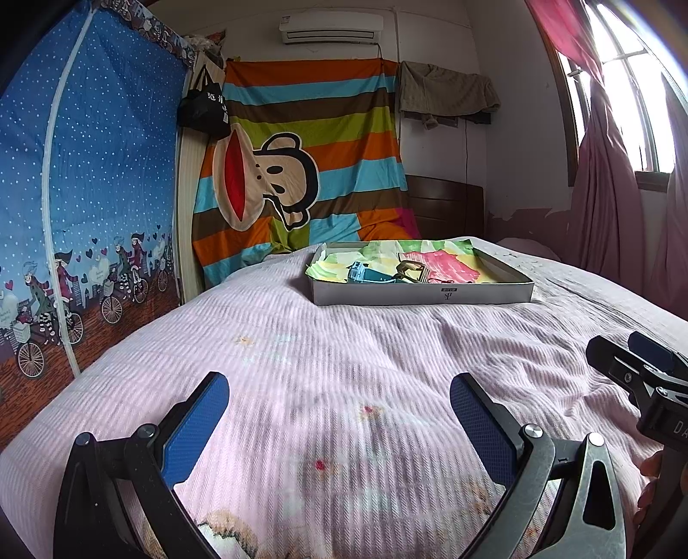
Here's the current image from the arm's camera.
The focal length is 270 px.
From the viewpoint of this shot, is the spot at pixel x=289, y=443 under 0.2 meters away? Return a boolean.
True

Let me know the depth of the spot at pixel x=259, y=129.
1391 millimeters

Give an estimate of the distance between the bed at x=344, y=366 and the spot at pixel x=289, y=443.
89 millimeters

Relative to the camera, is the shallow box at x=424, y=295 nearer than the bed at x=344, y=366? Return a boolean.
False

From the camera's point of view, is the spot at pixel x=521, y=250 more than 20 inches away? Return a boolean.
True

